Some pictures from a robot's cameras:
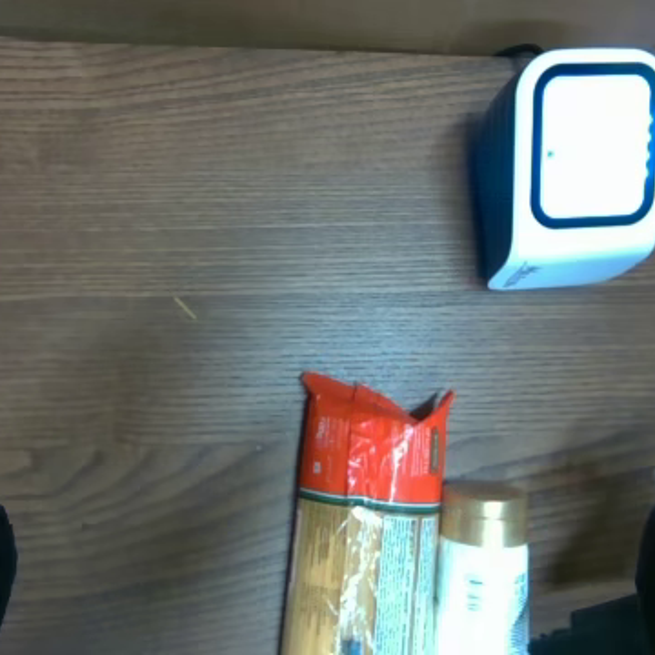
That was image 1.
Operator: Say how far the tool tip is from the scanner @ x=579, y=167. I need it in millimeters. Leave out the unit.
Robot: 293
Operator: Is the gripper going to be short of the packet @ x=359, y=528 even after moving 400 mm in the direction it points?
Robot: no
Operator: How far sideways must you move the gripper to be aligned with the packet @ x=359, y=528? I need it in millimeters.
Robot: 23 to the right
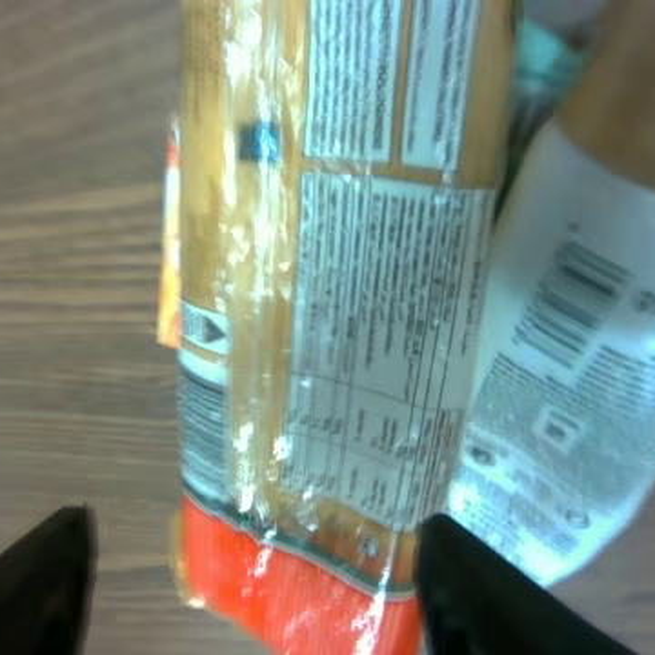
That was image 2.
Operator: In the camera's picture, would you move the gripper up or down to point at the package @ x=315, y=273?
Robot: up
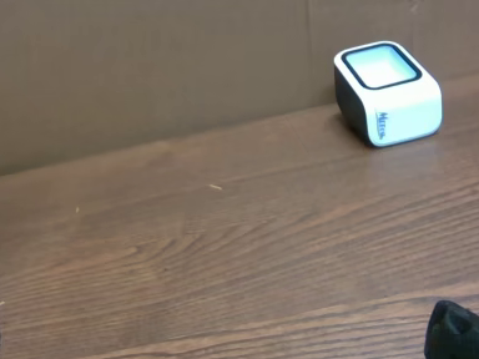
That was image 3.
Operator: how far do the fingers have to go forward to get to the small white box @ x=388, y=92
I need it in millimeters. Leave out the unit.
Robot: 383
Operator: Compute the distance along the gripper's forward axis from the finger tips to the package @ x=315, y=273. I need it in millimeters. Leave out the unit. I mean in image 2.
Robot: 56
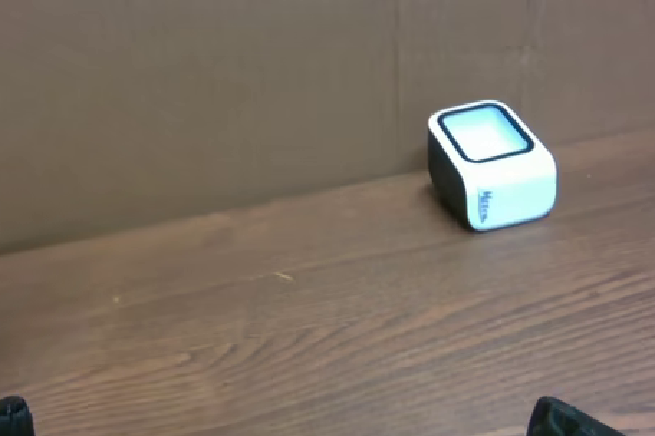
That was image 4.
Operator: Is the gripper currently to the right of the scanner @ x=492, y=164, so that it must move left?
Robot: no
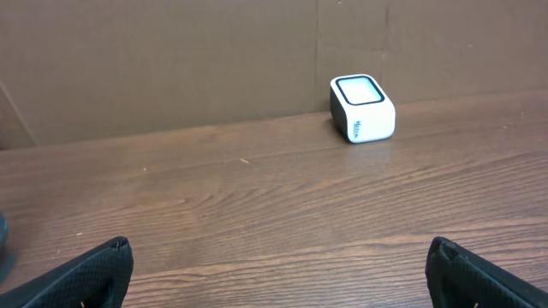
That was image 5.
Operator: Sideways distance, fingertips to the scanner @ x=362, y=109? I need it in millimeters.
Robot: 151 to the right
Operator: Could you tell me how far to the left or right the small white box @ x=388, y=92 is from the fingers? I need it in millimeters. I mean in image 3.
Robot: 206 to the right
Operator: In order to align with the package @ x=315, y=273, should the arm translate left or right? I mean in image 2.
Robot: right
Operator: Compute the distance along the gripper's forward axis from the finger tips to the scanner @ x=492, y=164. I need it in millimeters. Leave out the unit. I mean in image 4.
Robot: 364
